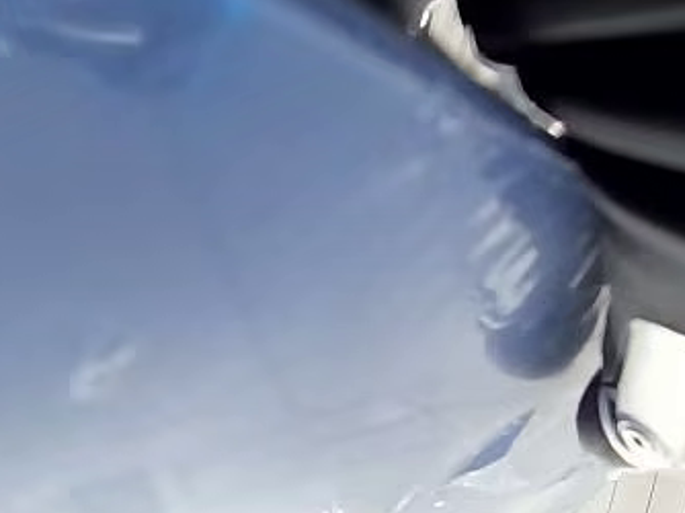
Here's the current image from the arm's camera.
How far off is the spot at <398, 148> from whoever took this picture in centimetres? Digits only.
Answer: 7.0
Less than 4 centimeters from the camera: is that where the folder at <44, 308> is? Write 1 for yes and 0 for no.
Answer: 0
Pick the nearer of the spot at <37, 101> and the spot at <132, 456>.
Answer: spot at <37, 101>
